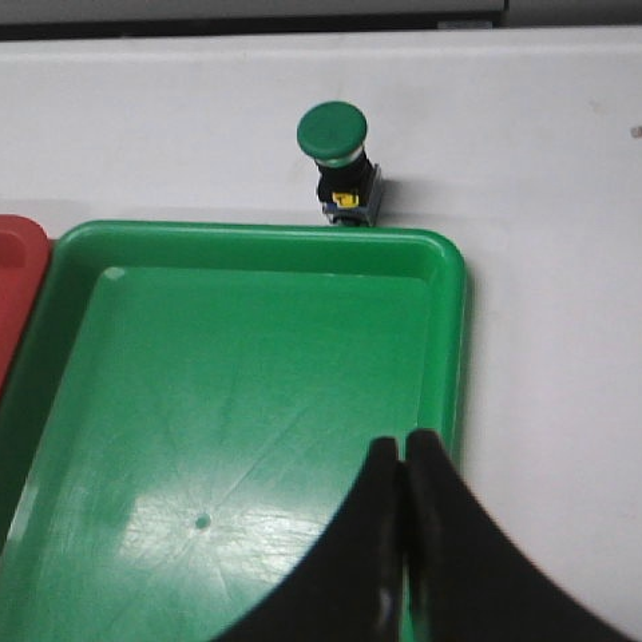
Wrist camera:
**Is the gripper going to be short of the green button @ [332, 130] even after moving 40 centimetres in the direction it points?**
no

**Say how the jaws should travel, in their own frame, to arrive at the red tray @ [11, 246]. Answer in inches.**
9.6 inches to the left, 1.5 inches down, 11.6 inches forward

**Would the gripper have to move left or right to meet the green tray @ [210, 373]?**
left

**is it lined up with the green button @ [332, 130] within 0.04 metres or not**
no

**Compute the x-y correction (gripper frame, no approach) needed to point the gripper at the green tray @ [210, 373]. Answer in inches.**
4.4 inches to the left, 3.9 inches down

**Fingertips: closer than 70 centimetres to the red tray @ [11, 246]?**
yes

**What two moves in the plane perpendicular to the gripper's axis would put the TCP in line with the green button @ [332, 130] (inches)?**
1.6 inches to the left, 1.4 inches up

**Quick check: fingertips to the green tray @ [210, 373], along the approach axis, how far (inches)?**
9.5 inches

